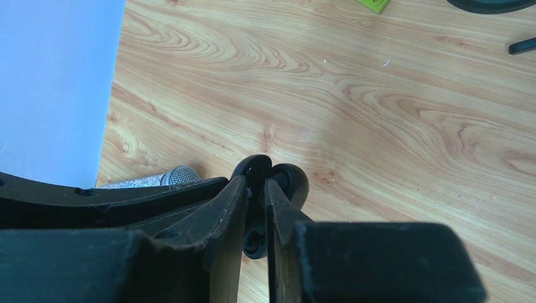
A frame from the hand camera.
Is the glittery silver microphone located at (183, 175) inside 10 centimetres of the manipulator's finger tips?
No
